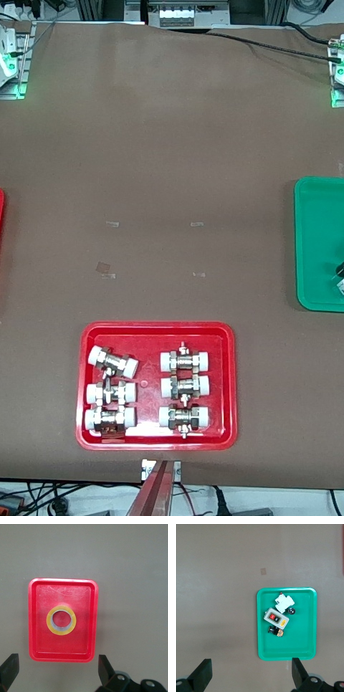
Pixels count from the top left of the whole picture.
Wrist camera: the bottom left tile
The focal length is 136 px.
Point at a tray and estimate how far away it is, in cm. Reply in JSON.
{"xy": [40, 642], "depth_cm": 56.8}
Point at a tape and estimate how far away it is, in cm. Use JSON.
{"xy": [49, 622], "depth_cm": 50.5}
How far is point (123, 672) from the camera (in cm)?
58.7
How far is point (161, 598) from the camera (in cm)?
54.2
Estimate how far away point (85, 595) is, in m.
0.540
